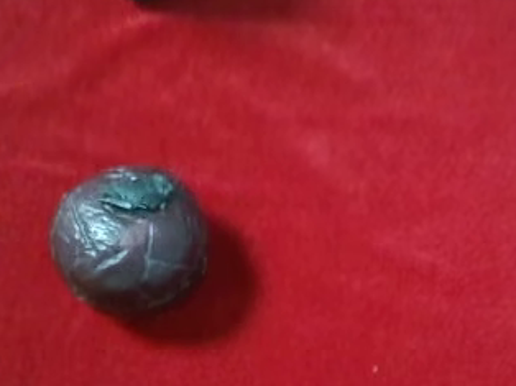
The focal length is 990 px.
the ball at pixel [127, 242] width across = 5.7cm
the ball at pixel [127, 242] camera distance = 36.2cm
